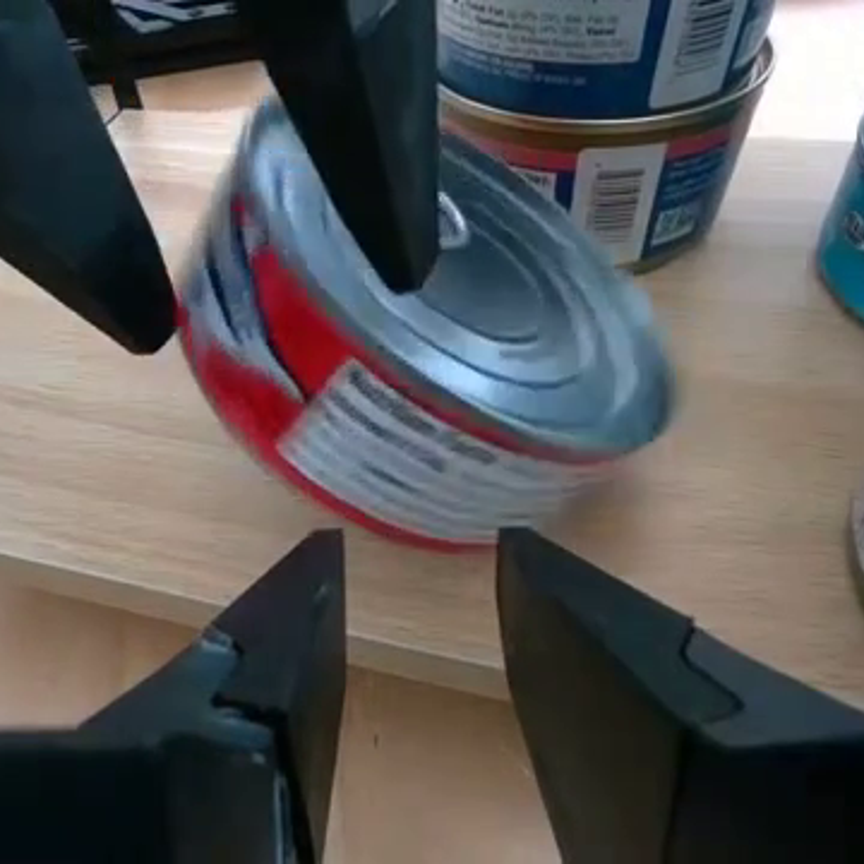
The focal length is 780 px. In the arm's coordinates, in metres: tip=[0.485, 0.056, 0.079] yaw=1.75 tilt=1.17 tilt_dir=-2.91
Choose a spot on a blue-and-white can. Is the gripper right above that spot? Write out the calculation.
Blue-and-white can: at (610, 97)
Going straight down, the gripper lands at: (436, 793)
Error right in the image ≈ 0.049 m
Error up in the image ≈ 0.102 m
Image right, in the arm's axes = (cos(yaw), sin(yaw)) = (cos(1.75), sin(1.75)) = (-0.178, 0.984)
Image up, in the arm's axes = (-sin(yaw), cos(yaw)) = (-0.984, -0.178)
Move = error right × image right + error up × image up = 0.049 × (-0.178, 0.984) + 0.102 × (-0.984, -0.178) = (-0.109, 0.030) m
Goal = tip + move = (0.485, 0.056) + (-0.109, 0.030) = (0.376, 0.086) m
Distance to move = √((-0.109)² + 0.030²) = 0.113 m
Lined up (within 0.02 m)? 0.113 ≥ 0.02, so no
